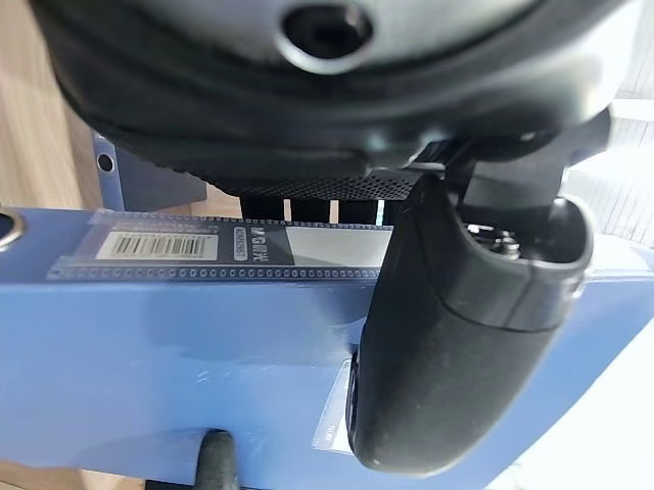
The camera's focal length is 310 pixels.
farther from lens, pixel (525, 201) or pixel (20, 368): pixel (20, 368)
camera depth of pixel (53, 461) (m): 0.159
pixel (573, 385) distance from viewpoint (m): 0.161
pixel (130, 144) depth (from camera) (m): 0.058
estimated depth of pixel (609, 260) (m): 0.125
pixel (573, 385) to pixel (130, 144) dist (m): 0.208
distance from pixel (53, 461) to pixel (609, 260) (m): 0.281
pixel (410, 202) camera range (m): 0.075
